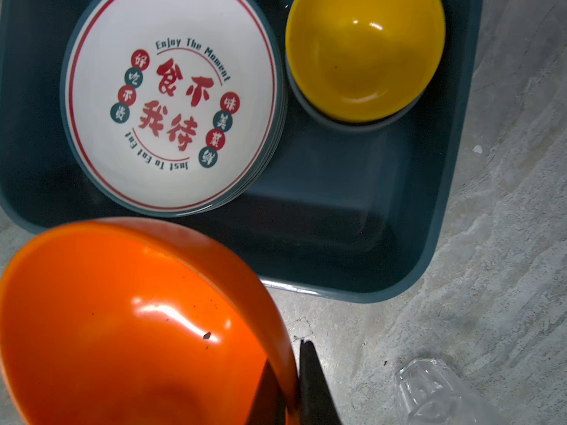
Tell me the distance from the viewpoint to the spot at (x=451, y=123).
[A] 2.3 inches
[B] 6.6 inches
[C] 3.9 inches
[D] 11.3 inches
B
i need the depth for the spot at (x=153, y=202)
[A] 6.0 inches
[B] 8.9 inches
B
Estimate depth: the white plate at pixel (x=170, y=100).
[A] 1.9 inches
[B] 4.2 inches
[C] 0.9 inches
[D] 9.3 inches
D
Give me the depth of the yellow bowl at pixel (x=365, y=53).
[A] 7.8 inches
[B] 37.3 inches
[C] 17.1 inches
A
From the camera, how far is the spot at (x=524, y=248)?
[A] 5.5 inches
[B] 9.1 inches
B
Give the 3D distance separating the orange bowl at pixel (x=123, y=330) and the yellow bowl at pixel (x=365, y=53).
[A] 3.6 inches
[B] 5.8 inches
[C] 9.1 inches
C
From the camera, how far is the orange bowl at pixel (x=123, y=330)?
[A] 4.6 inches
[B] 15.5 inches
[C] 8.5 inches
A
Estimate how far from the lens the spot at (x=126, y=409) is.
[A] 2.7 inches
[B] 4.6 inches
B
